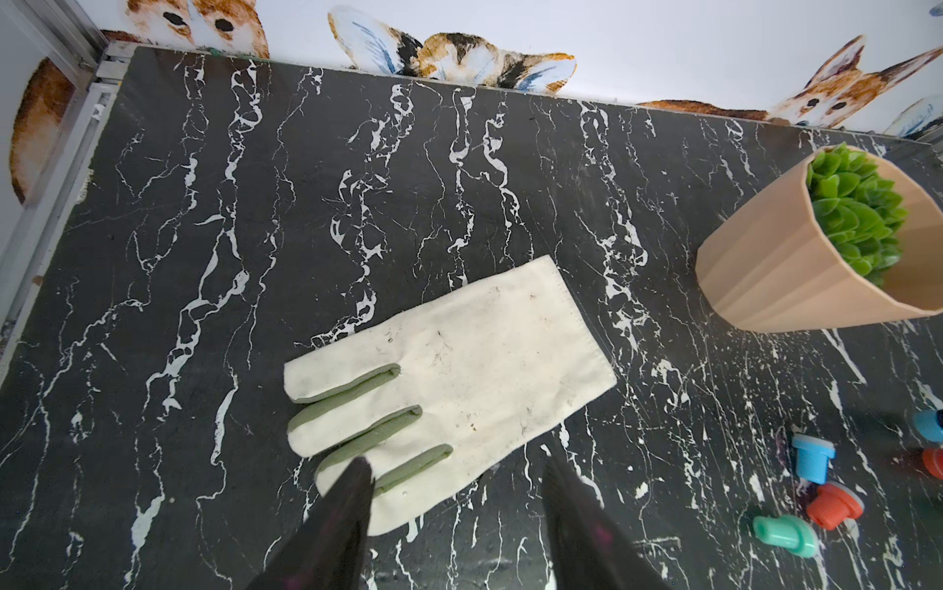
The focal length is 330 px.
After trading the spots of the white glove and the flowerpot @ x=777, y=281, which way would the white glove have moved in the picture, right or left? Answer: right
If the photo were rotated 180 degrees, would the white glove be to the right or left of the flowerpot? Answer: right
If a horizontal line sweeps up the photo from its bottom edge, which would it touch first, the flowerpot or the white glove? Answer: the white glove
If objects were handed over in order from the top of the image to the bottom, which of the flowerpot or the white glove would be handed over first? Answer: the flowerpot
